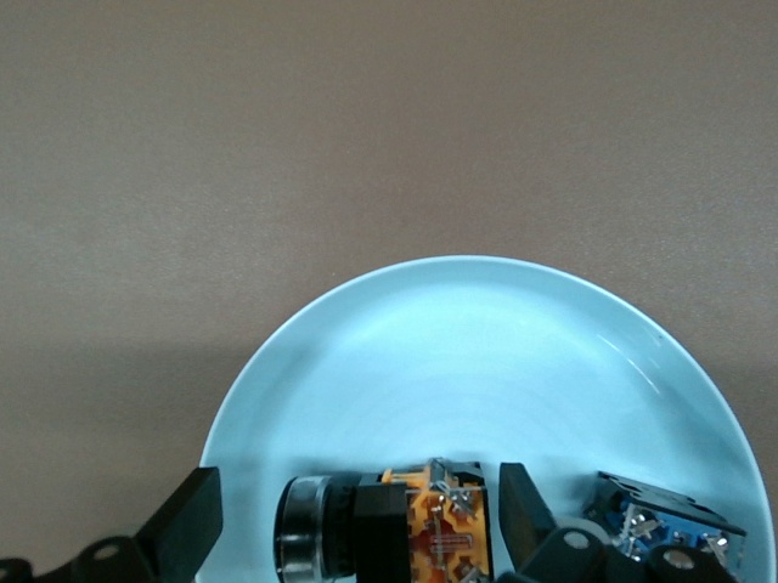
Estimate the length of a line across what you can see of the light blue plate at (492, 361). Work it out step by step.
True size ≈ 16.7 cm
Edges: (215, 419), (734, 419)
Apparent size = 734 − 215 = 519 px
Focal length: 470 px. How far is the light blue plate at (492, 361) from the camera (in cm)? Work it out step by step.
Depth = focal length × true size / apparent size = 470 × 16.7 / 519 = 15.1 cm
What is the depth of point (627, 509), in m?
0.14
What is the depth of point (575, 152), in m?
0.17
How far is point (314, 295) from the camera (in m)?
0.18
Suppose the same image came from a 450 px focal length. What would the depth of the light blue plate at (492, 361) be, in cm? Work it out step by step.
Depth = focal length × true size / apparent size = 450 × 16.7 / 519 = 14.5 cm
